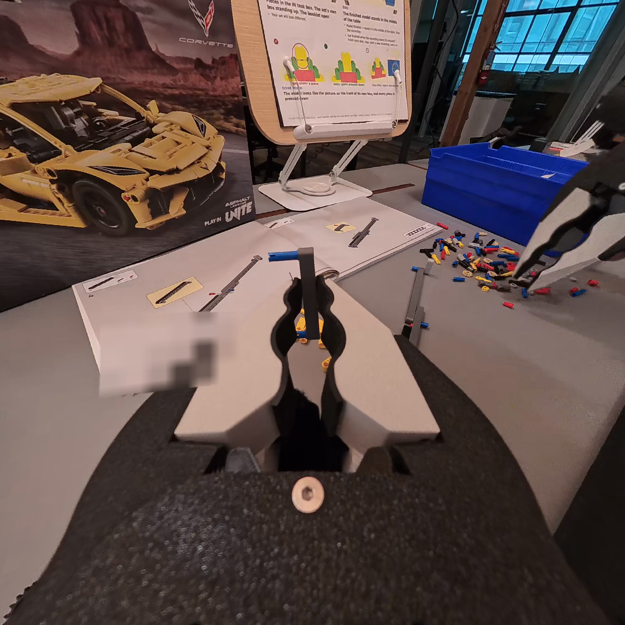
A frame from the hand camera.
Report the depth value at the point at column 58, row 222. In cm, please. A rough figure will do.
27 cm.
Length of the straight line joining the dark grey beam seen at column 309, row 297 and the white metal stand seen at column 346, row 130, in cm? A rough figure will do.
42 cm.
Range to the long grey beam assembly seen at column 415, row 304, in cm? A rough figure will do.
31 cm.
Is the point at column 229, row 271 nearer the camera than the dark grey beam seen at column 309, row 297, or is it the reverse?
The dark grey beam seen at column 309, row 297.
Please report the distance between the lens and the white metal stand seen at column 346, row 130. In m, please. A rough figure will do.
0.44 m.
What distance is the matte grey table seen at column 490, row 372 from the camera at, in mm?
247 mm.
